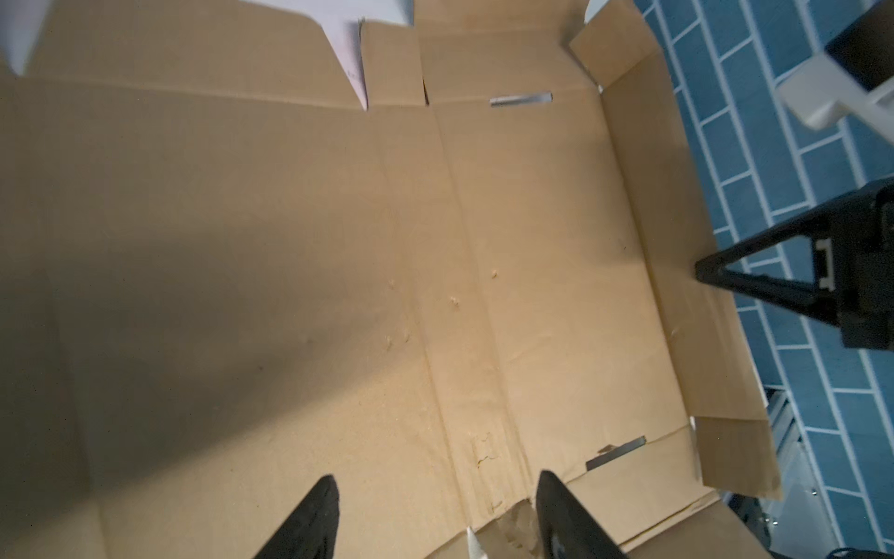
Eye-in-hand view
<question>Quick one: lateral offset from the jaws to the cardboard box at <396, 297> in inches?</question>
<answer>Best guess: 0.9 in to the left.</answer>
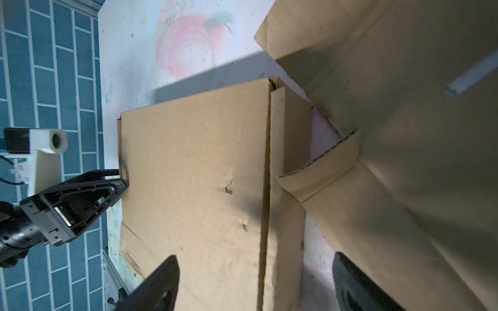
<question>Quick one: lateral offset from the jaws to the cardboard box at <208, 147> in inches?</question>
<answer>Best guess: 1.3 in to the left.</answer>
